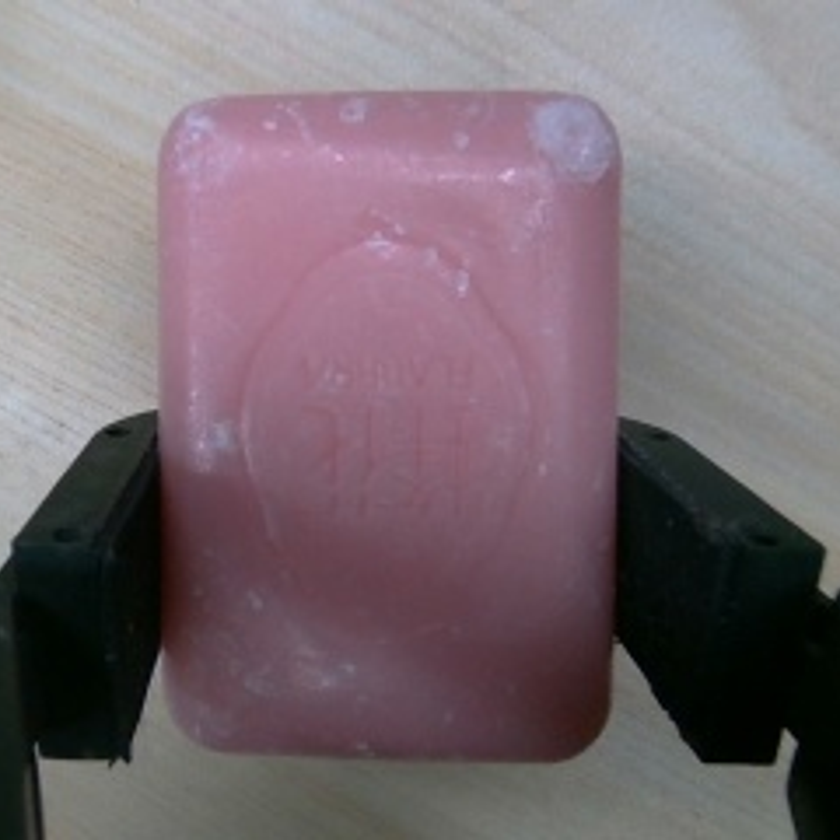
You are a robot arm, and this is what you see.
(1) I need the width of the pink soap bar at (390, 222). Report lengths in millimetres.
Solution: 50 mm, roughly.
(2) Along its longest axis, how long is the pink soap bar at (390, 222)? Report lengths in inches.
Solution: Estimated 2.8 in.
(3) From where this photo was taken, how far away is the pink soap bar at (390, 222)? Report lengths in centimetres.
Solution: Around 7.9 cm.
